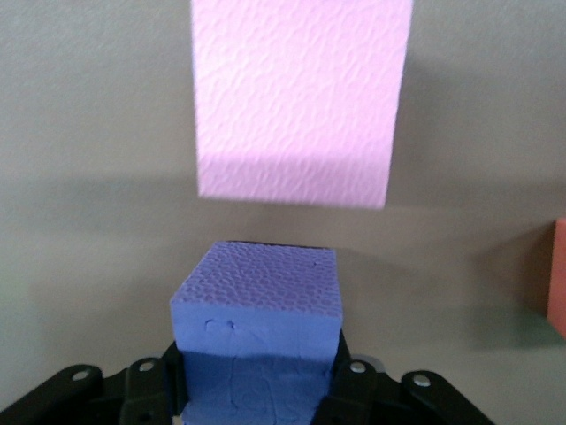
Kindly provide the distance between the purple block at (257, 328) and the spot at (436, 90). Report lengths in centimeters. Roughly 12.4 cm.
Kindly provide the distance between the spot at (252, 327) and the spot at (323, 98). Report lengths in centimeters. Roughly 7.5 cm.
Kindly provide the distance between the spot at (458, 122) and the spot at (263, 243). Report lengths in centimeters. Roughly 10.7 cm.
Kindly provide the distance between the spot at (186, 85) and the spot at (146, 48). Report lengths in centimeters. Roughly 2.3 cm.
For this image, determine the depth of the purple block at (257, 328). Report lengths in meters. Roughly 0.111 m.
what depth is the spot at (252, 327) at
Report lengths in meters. Roughly 0.111 m.
